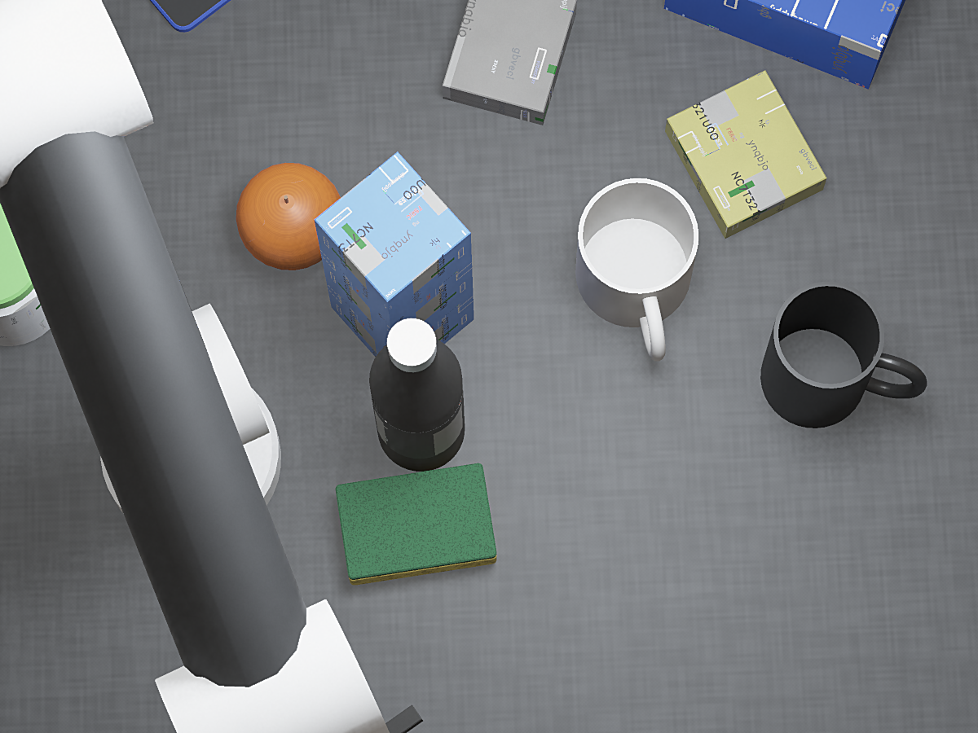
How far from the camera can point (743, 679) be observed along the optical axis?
84.53 inches

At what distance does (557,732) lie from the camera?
2.14m

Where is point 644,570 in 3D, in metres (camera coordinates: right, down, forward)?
(0.105, 0.138, 2.166)

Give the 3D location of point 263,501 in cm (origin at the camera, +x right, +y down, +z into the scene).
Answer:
(-11.8, 7.1, 167.0)

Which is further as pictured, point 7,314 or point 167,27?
point 167,27

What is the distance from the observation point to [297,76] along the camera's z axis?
2256mm

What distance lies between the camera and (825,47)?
2211 mm

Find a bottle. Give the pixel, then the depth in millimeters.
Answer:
(417, 397), 2025 millimeters

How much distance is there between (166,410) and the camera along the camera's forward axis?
63.91 inches

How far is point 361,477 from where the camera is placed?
7.163 feet

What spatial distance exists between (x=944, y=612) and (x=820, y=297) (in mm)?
232

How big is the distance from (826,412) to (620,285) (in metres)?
0.17

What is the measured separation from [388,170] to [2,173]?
18.06 inches

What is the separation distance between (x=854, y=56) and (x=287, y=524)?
506mm

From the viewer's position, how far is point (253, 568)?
1.65 m

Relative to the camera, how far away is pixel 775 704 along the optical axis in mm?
2143
